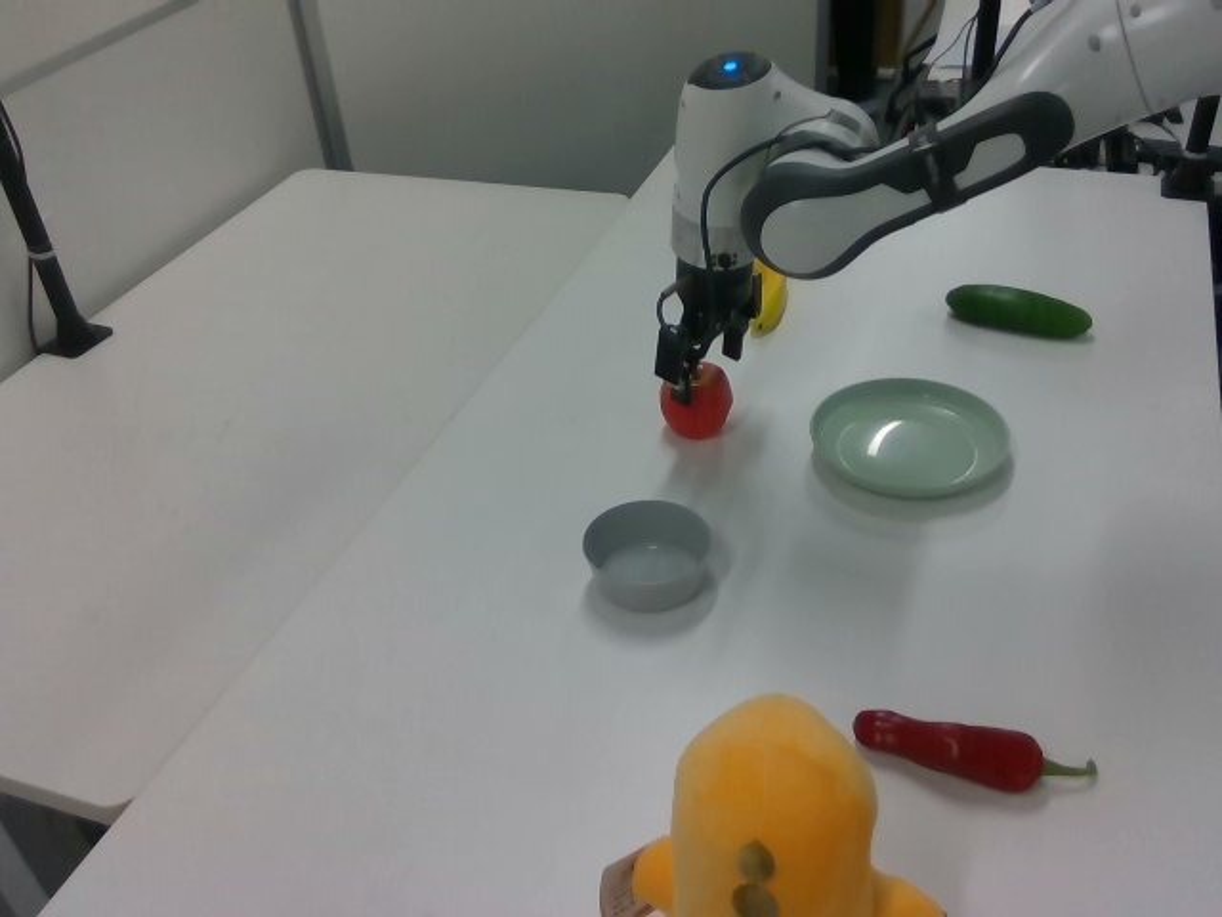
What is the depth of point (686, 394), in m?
1.191
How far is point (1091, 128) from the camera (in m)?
0.876
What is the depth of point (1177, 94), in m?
0.852
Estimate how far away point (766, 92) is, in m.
0.971
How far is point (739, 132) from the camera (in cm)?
98.3
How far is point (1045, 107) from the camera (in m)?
0.850
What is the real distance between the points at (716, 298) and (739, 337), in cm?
12.4
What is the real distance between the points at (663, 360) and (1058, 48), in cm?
45.5
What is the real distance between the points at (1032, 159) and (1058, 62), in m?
0.070
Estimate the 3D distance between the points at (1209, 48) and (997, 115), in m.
0.146
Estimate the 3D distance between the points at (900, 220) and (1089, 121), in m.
0.152
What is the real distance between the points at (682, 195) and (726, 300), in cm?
11.6
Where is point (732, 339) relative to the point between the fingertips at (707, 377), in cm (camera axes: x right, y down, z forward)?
2.7, -4.1, 0.7
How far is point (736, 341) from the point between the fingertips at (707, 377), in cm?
5.0
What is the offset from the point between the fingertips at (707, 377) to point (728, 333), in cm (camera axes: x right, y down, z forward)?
2.3, -4.7, 0.6
